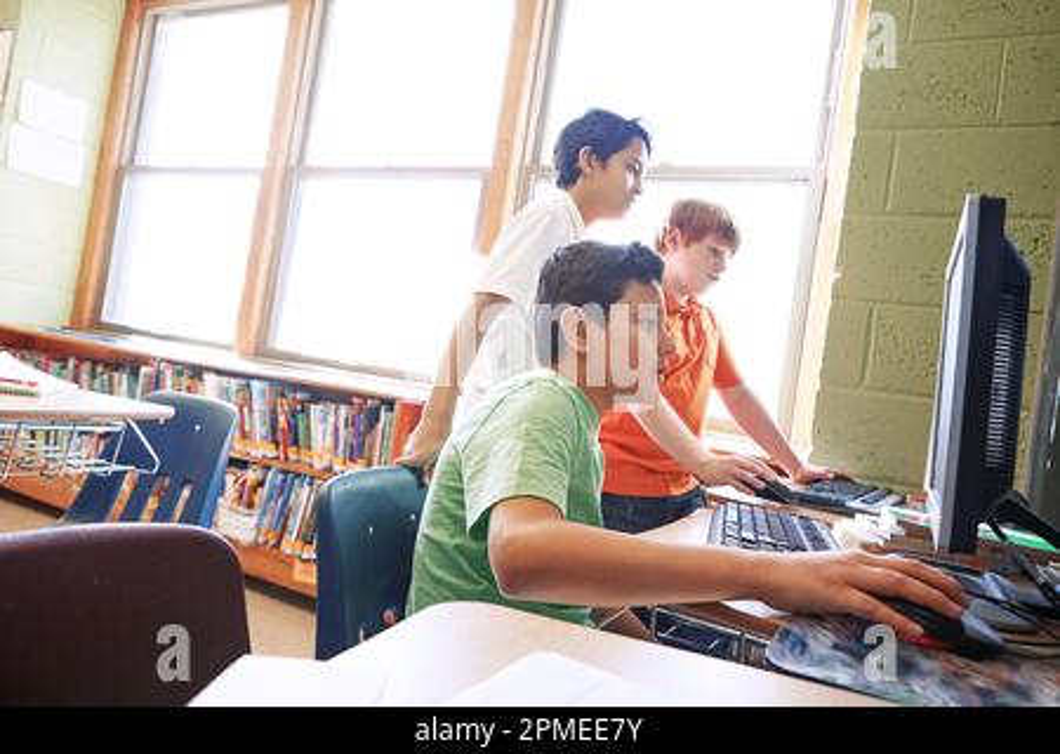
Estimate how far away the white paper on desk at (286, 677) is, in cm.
43.4
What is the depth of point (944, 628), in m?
0.616
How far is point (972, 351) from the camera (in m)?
0.699
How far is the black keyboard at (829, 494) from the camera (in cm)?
137.2
